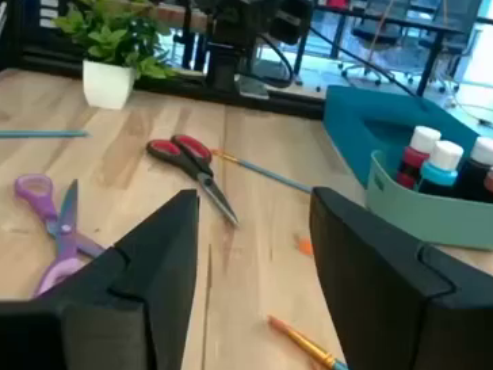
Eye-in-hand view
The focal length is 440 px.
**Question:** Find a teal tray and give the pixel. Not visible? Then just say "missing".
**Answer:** <427, 202>

